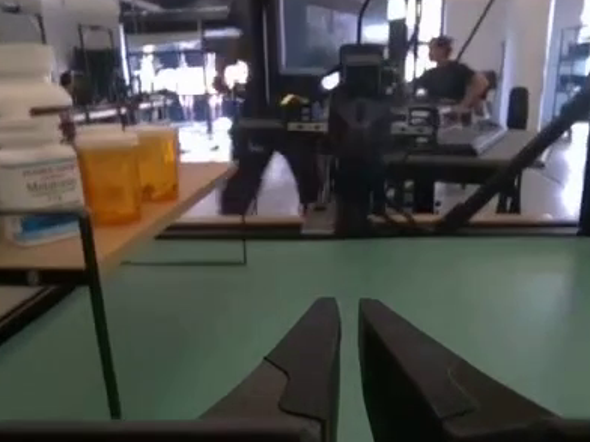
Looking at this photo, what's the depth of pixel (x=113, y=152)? 0.358 m
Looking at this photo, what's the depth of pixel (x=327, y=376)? 0.069 m
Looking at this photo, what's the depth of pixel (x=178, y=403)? 0.400 m
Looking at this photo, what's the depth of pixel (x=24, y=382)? 0.438 m
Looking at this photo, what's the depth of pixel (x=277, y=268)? 0.674 m
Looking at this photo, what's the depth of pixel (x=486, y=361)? 0.439 m
